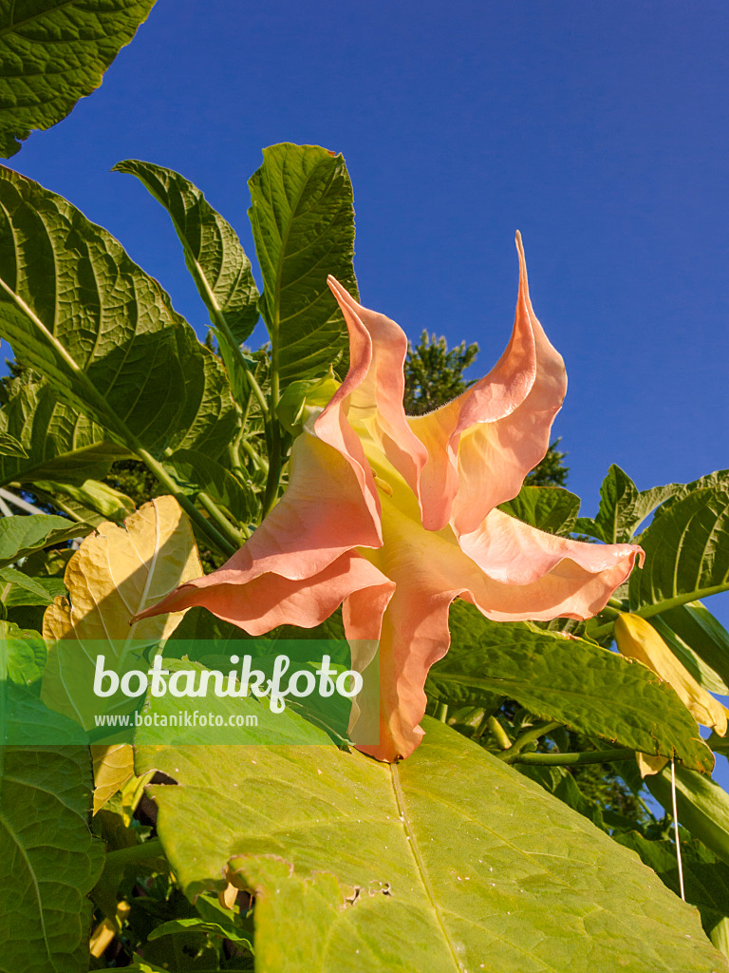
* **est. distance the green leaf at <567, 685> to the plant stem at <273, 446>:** 18 cm
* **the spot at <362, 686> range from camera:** 33 cm
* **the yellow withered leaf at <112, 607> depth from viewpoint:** 37 cm
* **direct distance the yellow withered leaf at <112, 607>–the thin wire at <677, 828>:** 27 cm
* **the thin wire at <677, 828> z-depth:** 42 cm
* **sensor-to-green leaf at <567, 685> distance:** 39 cm
